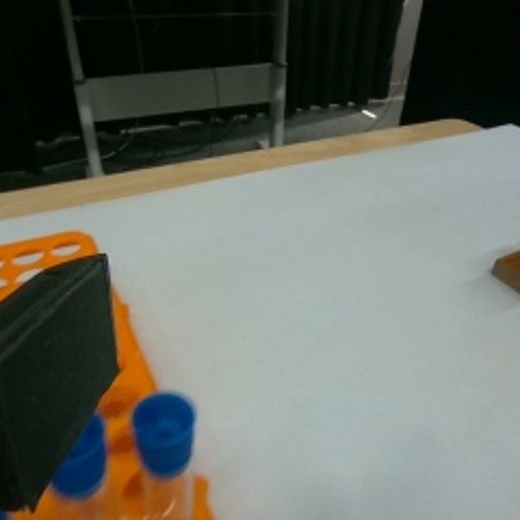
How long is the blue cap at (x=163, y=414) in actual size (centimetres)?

2.2

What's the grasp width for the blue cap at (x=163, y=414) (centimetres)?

1.4

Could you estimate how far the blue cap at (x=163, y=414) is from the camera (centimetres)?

12.1

